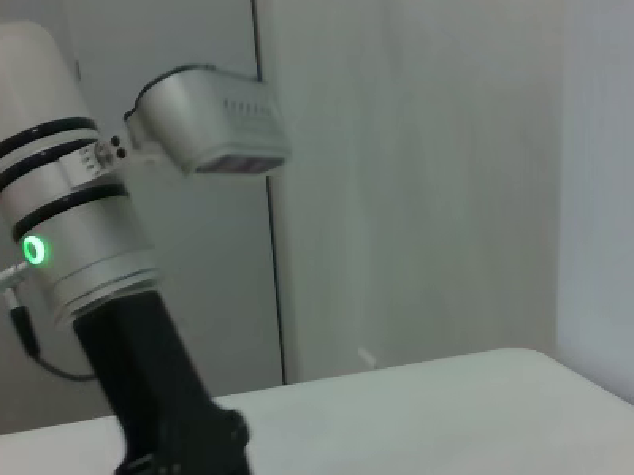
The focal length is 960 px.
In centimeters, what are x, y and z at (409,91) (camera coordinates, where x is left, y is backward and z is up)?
(-14.3, -150.0, 22.6)

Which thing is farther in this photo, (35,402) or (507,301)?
(35,402)

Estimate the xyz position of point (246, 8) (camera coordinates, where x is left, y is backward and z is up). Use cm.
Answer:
(15.7, -218.0, 50.9)

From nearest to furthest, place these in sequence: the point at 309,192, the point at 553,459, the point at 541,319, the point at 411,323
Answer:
the point at 553,459, the point at 541,319, the point at 411,323, the point at 309,192

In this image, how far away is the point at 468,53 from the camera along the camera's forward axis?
1.317 m

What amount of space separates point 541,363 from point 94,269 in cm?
51.0

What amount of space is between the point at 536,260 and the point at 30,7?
1.349 metres

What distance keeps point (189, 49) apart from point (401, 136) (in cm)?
79.5

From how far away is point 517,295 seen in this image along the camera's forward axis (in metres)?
1.257

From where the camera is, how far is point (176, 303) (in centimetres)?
232.0

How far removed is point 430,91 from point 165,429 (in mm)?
1089

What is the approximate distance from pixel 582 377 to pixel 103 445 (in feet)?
1.346

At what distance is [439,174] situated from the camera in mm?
1437

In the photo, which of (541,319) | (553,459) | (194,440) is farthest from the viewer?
(541,319)

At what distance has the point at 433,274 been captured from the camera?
4.933 ft

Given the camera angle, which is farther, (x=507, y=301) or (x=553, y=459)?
(x=507, y=301)

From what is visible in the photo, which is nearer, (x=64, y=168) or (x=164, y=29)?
(x=64, y=168)

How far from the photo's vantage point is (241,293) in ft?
7.748

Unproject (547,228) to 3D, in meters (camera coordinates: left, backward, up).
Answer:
(-0.280, -1.169, 0.010)

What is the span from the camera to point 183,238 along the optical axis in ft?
7.496

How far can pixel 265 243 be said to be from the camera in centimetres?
234.4

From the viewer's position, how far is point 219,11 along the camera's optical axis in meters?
2.170

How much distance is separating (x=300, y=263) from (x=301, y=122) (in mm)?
335
